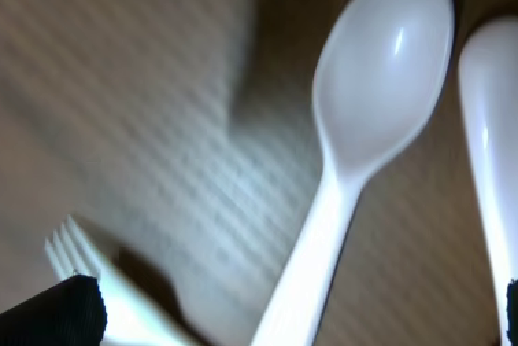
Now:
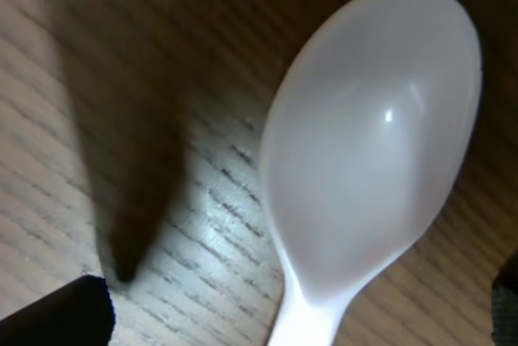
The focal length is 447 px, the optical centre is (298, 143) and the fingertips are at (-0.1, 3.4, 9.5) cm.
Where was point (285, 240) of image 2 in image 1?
[325, 125]
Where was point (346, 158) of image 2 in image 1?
[369, 72]
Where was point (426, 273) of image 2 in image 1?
[419, 183]
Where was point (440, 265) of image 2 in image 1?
[429, 173]
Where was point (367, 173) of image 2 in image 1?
[384, 84]
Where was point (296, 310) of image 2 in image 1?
[329, 187]
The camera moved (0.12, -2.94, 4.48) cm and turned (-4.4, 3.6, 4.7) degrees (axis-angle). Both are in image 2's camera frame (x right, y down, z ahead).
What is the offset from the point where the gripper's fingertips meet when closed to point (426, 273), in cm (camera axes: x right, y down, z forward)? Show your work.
In image 1: (419, 183)
Lens distortion: small
Corrected for the turn = (419, 183) rotated by (4.4, -3.6, -4.7) degrees = (390, 140)
Shift in y = 140 − 273 = -133 px
Pixels from centre = 140 − 143 = -3 px
Depth = (focal length × move down − pixels from centre × move ahead) / shift = (447 × (-2.94) − (-3) × 4.48) / (-133) = (-1314.18 − (-13.44)) / (-133) = -1300.74 / (-133) = 9.8 cm
Right of the camera = (x − centre x) × depth / focal length = (426 − 298) × 9.8 / 447 = 2.8 cm
Down from the camera = (y − centre y) × depth / focal length = (273 − 143) × 9.8 / 447 = 2.9 cm
Offset = (right, down, depth) − fingertips = (2.8, 2.9, 9.8) − (-0.1, 3.4, 9.5) = (2.9, -0.5, 0.3) cm
Between the fingers? maybe
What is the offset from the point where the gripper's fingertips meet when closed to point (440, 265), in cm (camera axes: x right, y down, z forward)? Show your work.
In image 1: (429, 173)
Lens distortion: small
Corrected for the turn = (429, 173) rotated by (4.4, -3.6, -4.7) degrees = (399, 129)
Shift in y = 129 − 265 = -136 px
Pixels from centre = 129 − 143 = -14 px
Depth = (focal length × move down − pixels from centre × move ahead) / shift = (447 × (-2.94) − (-14) × 4.48) / (-136) = (-1314.18 − (-62.72)) / (-136) = -1251.46 / (-136) = 9.2 cm
Right of the camera = (x − centre x) × depth / focal length = (440 − 298) × 9.2 / 447 = 2.9 cm
Down from the camera = (y − centre y) × depth / focal length = (265 − 143) × 9.2 / 447 = 2.5 cm
Offset = (right, down, depth) − fingertips = (2.9, 2.5, 9.2) − (-0.1, 3.4, 9.5) = (3.0, -0.9, -0.3) cm
Between the fingers? maybe
